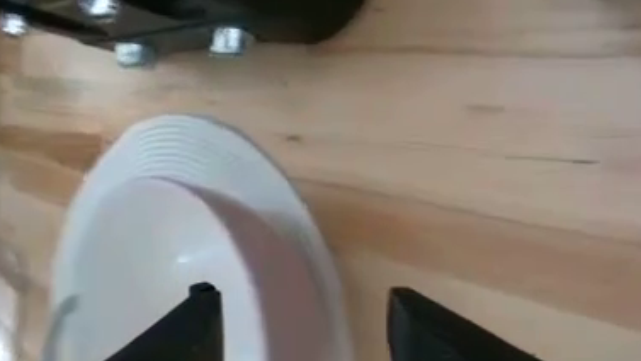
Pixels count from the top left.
What's the depth to the bowl at (152, 263), in metres? Answer in JSON. -> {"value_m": 0.372}
Pixel (383, 246) is how far from the camera, in metres? Answer in JSON. -> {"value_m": 0.317}
Along the viewing direction, how far away is pixel (216, 96), in metres? Answer in JSON. -> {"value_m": 0.411}
Along the viewing direction, how far away is pixel (505, 348), in metres? Answer in JSON. -> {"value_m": 0.081}
Compute the depth difference, pixel (339, 85) minus pixel (476, 225). Give it in metres. Answer in JSON. -> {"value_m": 0.057}
